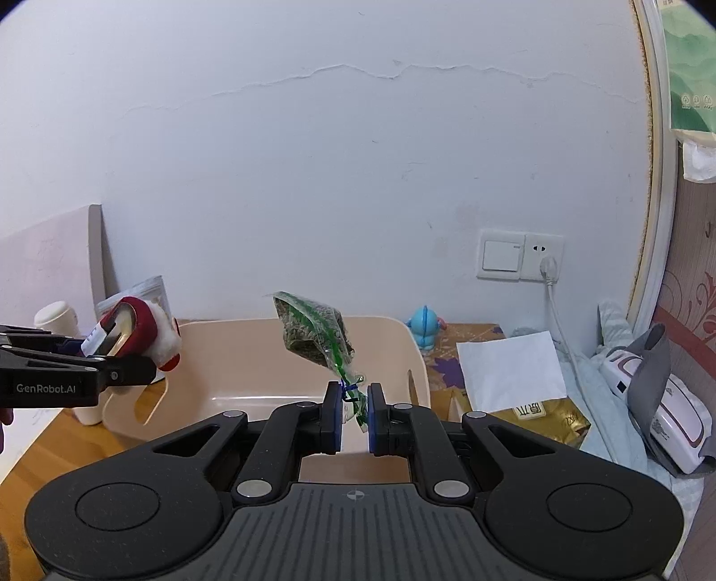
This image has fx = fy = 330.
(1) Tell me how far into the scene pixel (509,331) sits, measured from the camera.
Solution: 23.8 inches.
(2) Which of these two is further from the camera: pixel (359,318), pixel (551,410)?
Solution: Pixel (359,318).
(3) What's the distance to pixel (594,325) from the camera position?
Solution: 23.0 inches.
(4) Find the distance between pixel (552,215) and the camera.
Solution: 19.8 inches.
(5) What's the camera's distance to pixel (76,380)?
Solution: 4.9 inches.
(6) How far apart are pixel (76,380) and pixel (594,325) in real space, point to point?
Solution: 31.5 inches.
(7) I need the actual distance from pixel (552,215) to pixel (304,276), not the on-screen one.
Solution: 18.3 inches.
